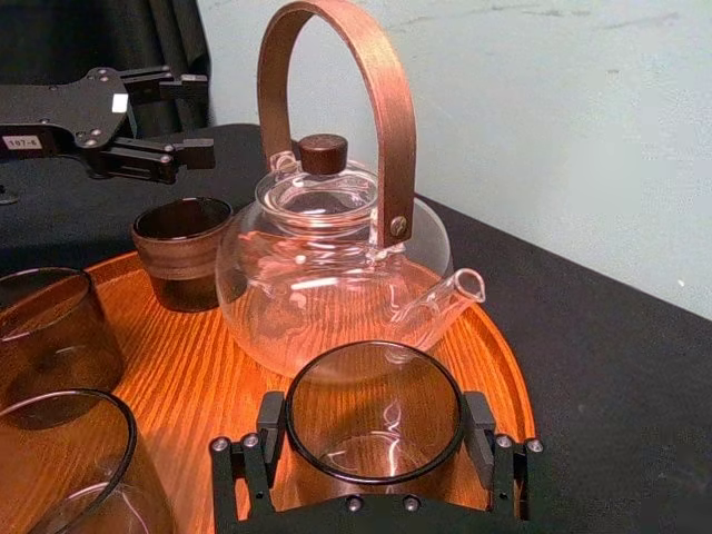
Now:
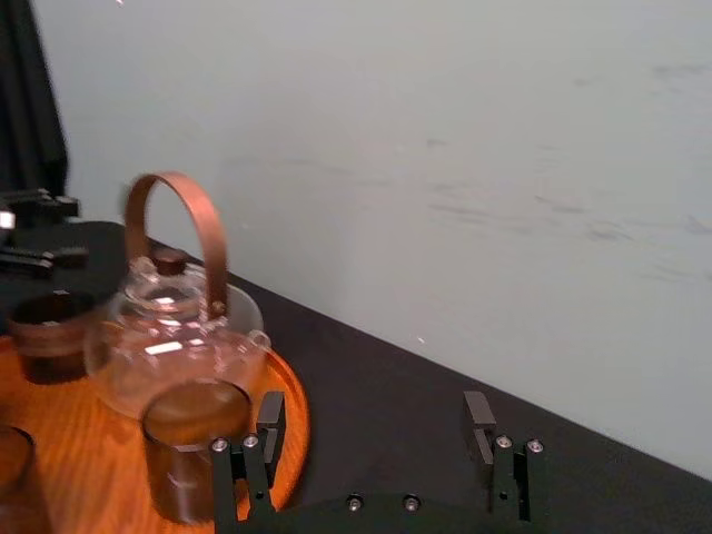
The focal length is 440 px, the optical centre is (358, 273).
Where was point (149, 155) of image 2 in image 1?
hidden
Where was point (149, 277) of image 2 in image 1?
[292, 178]
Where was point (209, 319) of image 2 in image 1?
[383, 243]
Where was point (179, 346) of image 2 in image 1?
[334, 280]
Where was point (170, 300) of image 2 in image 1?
[322, 212]
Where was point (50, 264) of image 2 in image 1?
[170, 159]
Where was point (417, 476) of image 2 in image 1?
out of view
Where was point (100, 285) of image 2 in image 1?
[240, 193]
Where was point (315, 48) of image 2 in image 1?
out of view
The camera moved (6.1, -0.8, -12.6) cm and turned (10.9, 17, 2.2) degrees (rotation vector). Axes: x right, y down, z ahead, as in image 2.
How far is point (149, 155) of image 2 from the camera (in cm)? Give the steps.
Match in image 1: hidden, so can't triangulate
Estimated depth ~ 73.9 cm
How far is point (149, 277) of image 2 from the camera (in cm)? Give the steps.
Match in image 1: (292, 178)
Lens distortion: small
Corrected for the turn = (292, 178) rotated by (-10.9, -17, -2.2) degrees = (149, 264)
Shift in y = 264 - 277 = -13 px
Pixels from centre = 264 - 273 = -9 px
Depth = (focal length * move down - pixels from centre * move ahead) / shift = (440 * (-0.8) - (-9) * (-12.6)) / (-13) = (-352 - 113.4) / (-13) = -465.4 / (-13) = 35.8 cm
